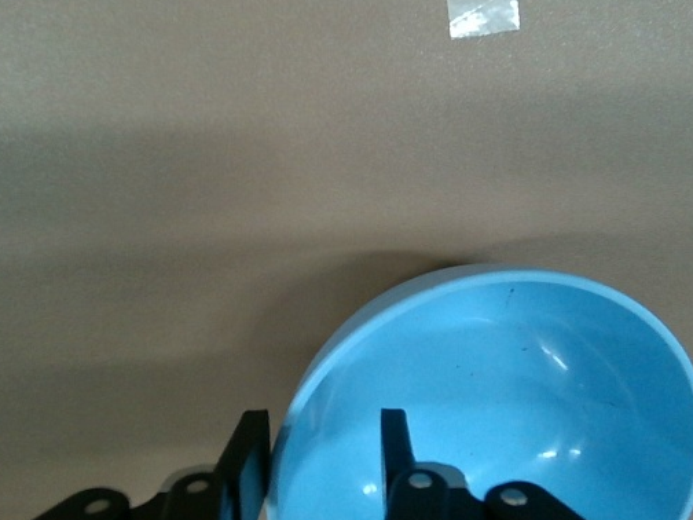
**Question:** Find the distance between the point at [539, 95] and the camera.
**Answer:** Approximately 18.1 cm.

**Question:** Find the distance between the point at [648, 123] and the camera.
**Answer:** Approximately 18.8 cm.

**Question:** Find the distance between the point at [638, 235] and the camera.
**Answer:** Approximately 20.0 cm.

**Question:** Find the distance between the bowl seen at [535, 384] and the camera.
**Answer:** Approximately 19.3 cm.

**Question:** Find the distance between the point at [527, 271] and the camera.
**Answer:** Approximately 14.1 cm.

